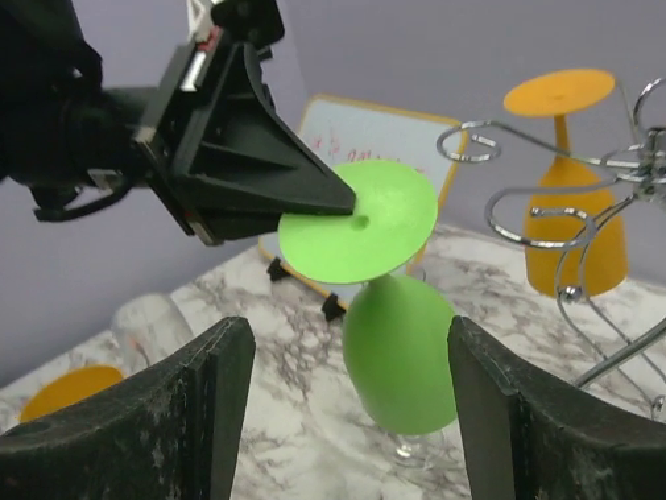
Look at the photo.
Estimate how far from the lens the surface at column 406, row 227 is.
1: 6.0 inches
2: 8.8 inches
2

I want to know how far the surface at column 244, row 330 is from the camera.
1: 5.4 inches
2: 8.8 inches
3: 14.4 inches
1

the depth at the surface at column 286, row 155?
1: 10.3 inches
2: 4.7 inches
1

Camera-to-surface at column 100, row 12 range?
1: 29.0 inches
2: 14.7 inches
3: 7.4 inches
4: 57.5 inches
1

